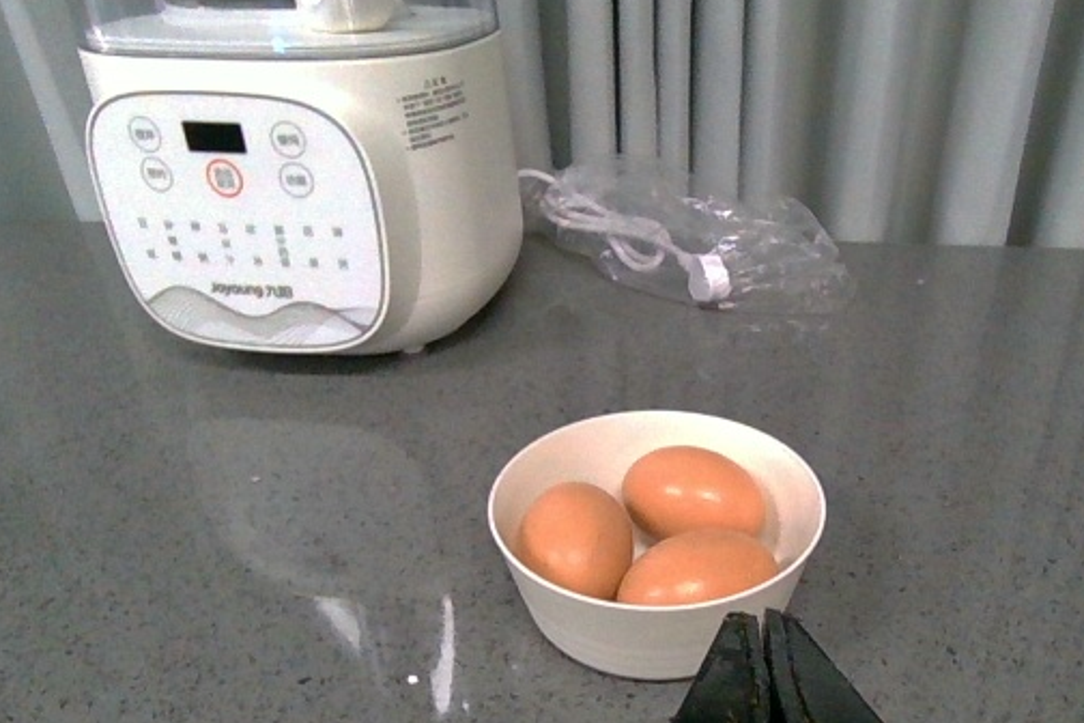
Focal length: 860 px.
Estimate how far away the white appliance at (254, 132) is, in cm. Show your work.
True size ≈ 21.3 cm
Edge pixels: (88, 150), (505, 106)
Size in the image = √((505 − 88)² + (150 − 106)²) = 419 px
Depth = focal length × true size / size in the image = 860 × 21.3 / 419 = 43.7 cm
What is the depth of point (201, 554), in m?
0.348
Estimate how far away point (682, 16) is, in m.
0.609
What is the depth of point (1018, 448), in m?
0.425
